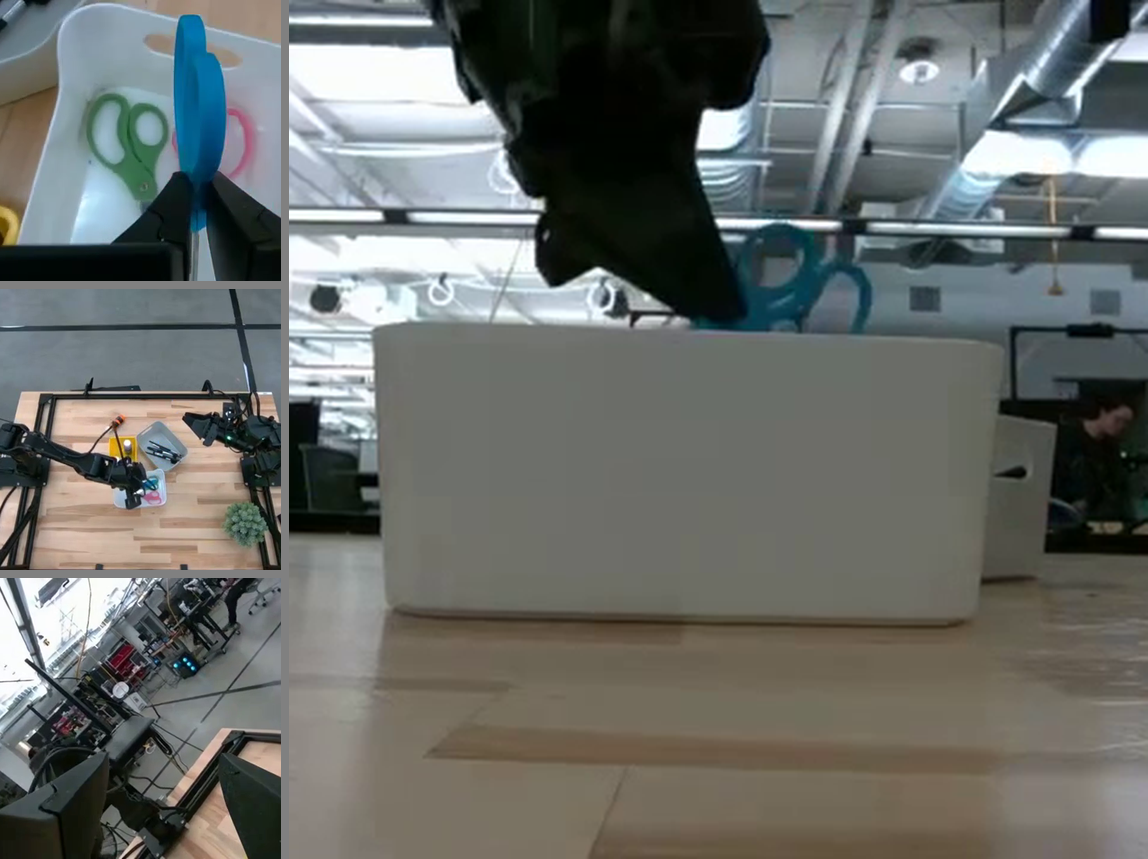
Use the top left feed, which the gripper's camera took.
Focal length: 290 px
the spot at pixel 108,239 z distance from camera (millimeters): 194
the spot at pixel 245,78 vs the spot at pixel 28,160 nearer camera: spot at pixel 245,78
sensor-to-spot at pixel 26,236 distance (millimeters): 148
